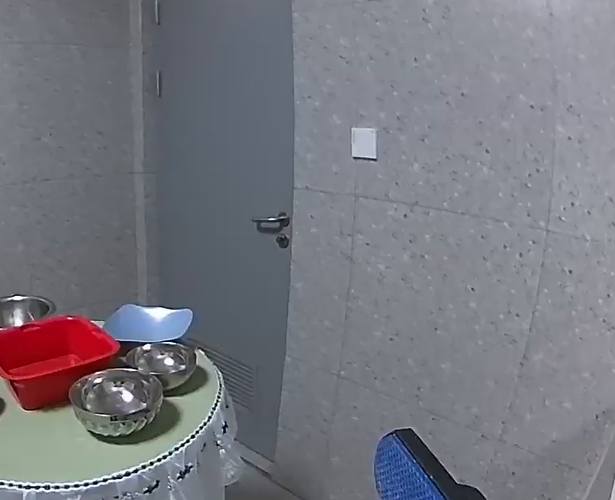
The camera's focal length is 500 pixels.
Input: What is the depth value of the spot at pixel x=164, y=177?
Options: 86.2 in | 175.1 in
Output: 86.2 in
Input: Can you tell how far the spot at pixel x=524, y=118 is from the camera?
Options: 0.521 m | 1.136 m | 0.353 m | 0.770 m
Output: 1.136 m
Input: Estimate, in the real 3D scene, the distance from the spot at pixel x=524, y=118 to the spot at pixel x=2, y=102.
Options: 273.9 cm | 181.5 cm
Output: 181.5 cm
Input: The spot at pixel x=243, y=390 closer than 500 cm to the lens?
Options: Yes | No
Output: Yes
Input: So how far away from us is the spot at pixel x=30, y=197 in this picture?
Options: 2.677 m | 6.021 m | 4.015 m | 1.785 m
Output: 1.785 m
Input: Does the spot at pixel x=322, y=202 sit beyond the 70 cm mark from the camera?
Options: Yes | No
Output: Yes
